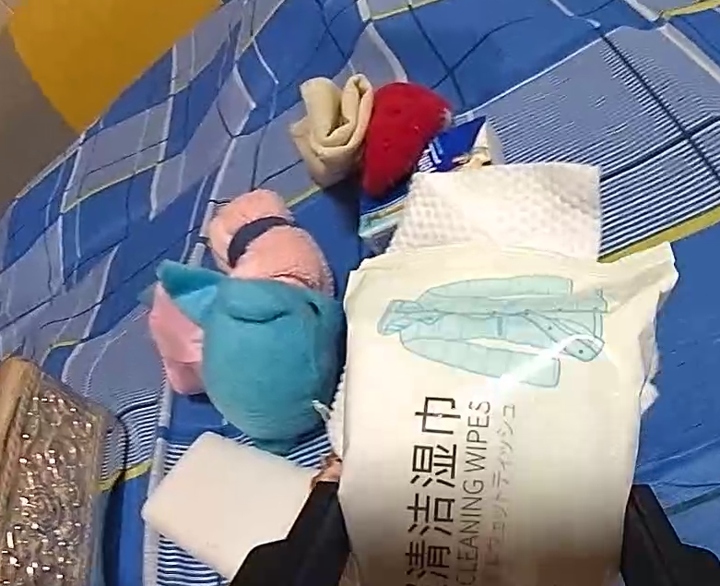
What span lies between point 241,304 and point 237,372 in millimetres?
27

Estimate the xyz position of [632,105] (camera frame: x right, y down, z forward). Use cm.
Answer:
(13.0, -9.6, 24.6)

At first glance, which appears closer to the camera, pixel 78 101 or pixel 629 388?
pixel 629 388

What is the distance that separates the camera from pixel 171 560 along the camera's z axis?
238 mm

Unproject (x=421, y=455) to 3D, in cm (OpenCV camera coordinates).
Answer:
(1.1, 3.1, 10.6)

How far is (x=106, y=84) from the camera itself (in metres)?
0.92

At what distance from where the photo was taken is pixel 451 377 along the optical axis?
10.8cm

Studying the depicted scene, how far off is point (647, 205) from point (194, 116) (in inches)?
24.03

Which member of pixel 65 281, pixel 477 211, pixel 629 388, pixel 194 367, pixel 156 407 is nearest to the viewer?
pixel 629 388

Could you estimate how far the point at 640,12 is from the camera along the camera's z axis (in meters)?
0.29

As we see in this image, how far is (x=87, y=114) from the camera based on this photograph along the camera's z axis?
37.35 inches

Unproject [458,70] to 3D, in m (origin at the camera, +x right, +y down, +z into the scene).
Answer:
(0.059, -0.146, 0.347)

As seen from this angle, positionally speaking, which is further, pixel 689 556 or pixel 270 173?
pixel 270 173

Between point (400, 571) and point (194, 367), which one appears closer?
point (400, 571)

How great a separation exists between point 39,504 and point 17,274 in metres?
0.60

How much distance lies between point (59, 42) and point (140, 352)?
2.683 feet

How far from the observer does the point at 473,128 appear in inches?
10.50

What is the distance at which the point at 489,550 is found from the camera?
0.330ft

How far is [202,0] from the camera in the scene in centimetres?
84.9

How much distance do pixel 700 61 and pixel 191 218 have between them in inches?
15.37

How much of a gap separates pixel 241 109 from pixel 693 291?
0.51 meters

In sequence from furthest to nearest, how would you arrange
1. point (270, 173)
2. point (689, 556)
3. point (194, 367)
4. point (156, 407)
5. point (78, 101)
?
point (78, 101) > point (270, 173) > point (156, 407) > point (194, 367) > point (689, 556)

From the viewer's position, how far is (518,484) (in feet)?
0.33
